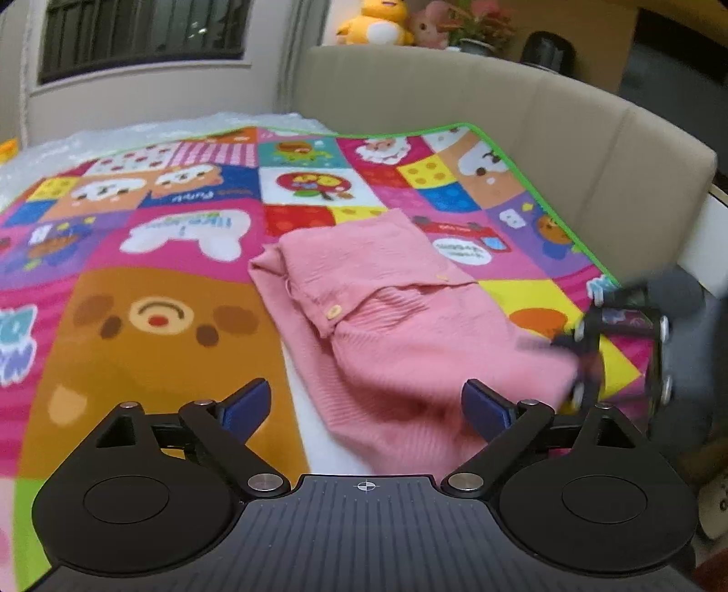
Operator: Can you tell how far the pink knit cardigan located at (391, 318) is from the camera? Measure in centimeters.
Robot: Around 23.3 centimeters.
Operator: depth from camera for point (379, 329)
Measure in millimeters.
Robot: Depth: 226 millimeters.
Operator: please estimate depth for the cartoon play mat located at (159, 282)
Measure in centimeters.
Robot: Roughly 24.6 centimeters.
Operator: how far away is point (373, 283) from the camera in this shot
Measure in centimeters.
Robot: Close to 24.6 centimeters.
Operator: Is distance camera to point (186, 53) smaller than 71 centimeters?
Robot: Nope
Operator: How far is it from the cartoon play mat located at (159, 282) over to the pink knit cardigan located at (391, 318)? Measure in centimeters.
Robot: Roughly 19.2 centimeters in a straight line.
